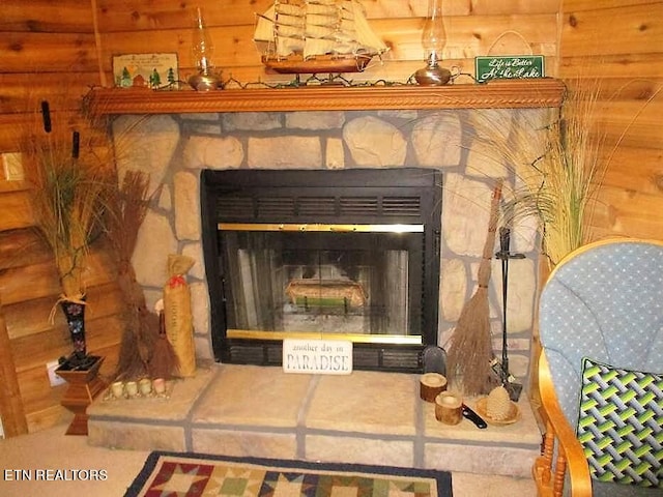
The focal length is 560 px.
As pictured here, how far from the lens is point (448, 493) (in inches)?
81.0

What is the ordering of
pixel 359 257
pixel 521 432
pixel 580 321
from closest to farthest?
pixel 580 321 → pixel 521 432 → pixel 359 257

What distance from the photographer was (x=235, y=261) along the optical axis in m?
2.65

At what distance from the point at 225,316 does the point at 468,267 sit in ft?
3.81

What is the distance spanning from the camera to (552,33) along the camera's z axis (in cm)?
219

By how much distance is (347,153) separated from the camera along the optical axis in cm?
239

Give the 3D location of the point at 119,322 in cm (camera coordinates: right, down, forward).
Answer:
(-102, 36, 270)

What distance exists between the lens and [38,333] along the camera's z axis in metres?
2.46

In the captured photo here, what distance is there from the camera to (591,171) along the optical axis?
2.04 m

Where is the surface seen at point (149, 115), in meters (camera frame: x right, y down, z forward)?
(-0.81, -0.59, 2.48)

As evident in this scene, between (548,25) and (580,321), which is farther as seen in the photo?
(548,25)

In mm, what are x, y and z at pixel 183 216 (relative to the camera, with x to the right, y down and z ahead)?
(-679, -145, 2576)

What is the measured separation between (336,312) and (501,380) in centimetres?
81

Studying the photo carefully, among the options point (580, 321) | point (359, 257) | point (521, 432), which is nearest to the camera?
point (580, 321)

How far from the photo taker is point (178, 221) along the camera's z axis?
8.48ft

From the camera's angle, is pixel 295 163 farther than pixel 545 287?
Yes

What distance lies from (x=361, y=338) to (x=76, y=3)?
192 cm

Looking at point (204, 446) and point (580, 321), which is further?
point (204, 446)

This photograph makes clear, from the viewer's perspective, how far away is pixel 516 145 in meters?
2.22

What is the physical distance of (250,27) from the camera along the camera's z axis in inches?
92.7

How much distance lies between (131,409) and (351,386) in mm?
947

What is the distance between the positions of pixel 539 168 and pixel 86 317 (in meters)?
2.09

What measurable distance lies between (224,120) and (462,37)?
105cm
